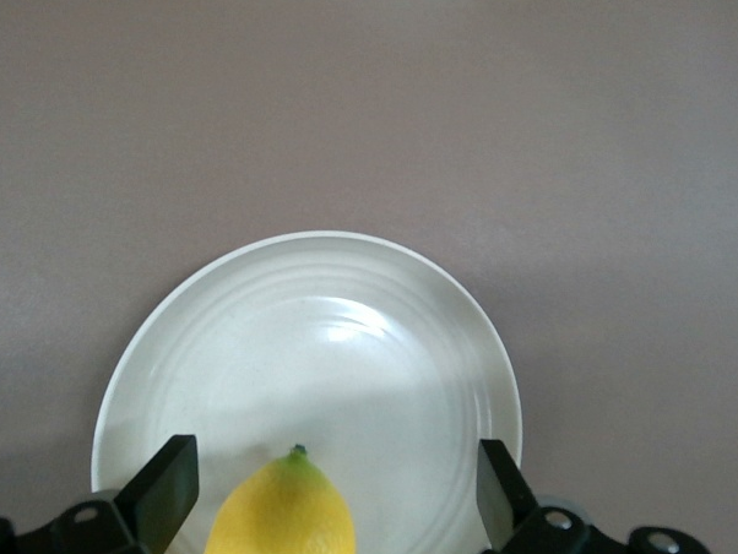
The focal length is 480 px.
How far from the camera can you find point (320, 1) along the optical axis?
255 millimetres

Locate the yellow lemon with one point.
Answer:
(281,522)

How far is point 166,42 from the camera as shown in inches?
9.04

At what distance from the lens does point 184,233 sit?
225mm

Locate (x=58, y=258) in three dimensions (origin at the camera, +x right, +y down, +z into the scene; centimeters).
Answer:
(-13.8, -0.8, 20.9)

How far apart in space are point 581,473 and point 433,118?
22.6 cm

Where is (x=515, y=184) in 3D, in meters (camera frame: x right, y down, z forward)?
(0.087, -0.055, 0.283)

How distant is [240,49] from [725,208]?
13.22 inches

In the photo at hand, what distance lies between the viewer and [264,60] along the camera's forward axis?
0.243m

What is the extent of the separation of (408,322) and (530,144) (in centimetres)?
13.7

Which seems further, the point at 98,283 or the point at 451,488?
the point at 451,488

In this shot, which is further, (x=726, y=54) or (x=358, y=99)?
(x=726, y=54)

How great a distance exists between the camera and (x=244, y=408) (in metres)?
0.219

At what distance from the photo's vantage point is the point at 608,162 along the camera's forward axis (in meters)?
0.305

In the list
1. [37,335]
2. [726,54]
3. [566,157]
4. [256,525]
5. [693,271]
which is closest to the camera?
[256,525]

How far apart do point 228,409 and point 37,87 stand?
0.553ft

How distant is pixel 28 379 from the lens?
0.661 ft

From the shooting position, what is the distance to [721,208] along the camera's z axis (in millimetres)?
332
